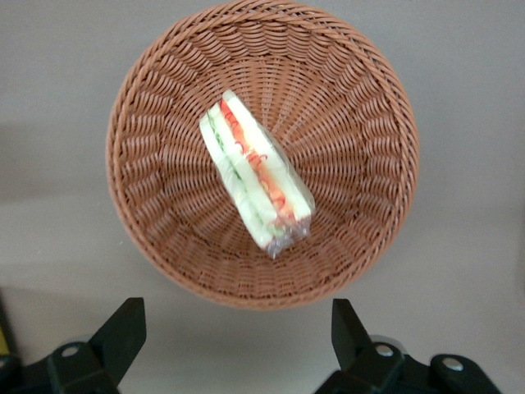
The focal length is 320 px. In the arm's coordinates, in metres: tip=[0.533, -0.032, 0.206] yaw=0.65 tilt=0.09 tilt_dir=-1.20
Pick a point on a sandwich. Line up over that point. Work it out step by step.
Sandwich: at (253, 185)
Spot straight below the gripper: (257, 201)
Offset right in the image ≈ 0.001 m
Offset up in the image ≈ 0.042 m
Image right, in the arm's axes = (cos(yaw), sin(yaw)) = (cos(0.65), sin(0.65)) = (0.796, 0.605)
Image up, in the arm's axes = (-sin(yaw), cos(yaw)) = (-0.605, 0.796)
Move = offset right × image right + offset up × image up = 0.001 × (0.796, 0.605) + 0.042 × (-0.605, 0.796) = (-0.025, 0.034) m
Target = tip + move = (0.533, -0.032) + (-0.025, 0.034) = (0.508, 0.002) m
Length of the move = √((-0.025)² + 0.034²) = 0.042 m
Lined up before moving (within 0.02 m)? 0.042 ≥ 0.02, so no
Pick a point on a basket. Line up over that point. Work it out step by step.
Basket: at (148, 239)
Spot straight below the gripper: (257, 201)
Offset right in the image ≈ -0.110 m
Offset up in the image ≈ -0.026 m
Image right, in the arm's axes = (cos(yaw), sin(yaw)) = (cos(0.65), sin(0.65)) = (0.796, 0.605)
Image up, in the arm's axes = (-sin(yaw), cos(yaw)) = (-0.605, 0.796)
Move = offset right × image right + offset up × image up = -0.110 × (0.796, 0.605) + (-0.026) × (-0.605, 0.796) = (-0.072, -0.087) m
Target = tip + move = (0.533, -0.032) + (-0.072, -0.087) = (0.461, -0.119) m
Length of the move = √((-0.072)² + (-0.087)²) = 0.113 m
Lined up before moving (within 0.02 m)? 0.113 ≥ 0.02, so no
